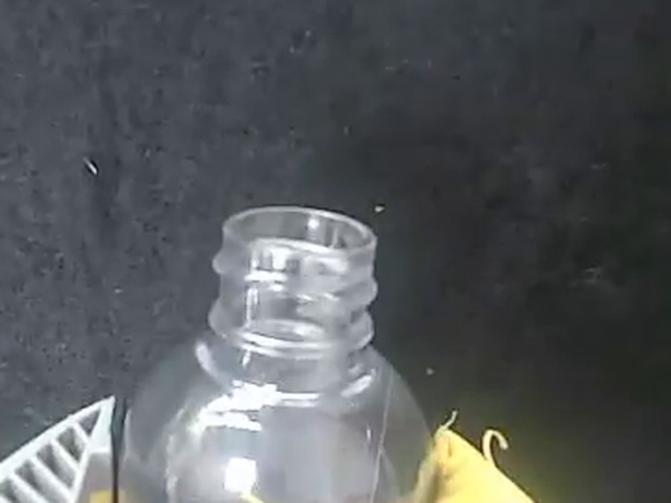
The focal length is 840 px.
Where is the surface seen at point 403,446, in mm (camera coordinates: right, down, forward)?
(8, 24, 103)

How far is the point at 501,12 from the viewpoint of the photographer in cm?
12.2

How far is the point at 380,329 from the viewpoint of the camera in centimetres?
13.3

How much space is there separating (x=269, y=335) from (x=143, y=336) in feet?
0.143

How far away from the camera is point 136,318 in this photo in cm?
13.5

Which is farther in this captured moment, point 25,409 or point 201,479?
point 25,409

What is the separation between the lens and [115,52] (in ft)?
0.412

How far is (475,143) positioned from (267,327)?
4.5 cm

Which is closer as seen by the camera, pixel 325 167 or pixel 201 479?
pixel 201 479

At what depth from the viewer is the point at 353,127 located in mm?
126

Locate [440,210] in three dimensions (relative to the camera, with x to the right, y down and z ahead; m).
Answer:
(0.015, -0.006, 0.129)

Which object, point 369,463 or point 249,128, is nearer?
point 369,463

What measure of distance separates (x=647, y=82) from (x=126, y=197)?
0.249ft

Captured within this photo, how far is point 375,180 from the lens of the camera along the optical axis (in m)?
0.128

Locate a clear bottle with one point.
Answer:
[282, 357]

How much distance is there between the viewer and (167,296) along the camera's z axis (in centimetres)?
13.4

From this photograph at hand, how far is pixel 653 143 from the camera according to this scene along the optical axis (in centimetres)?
12.5
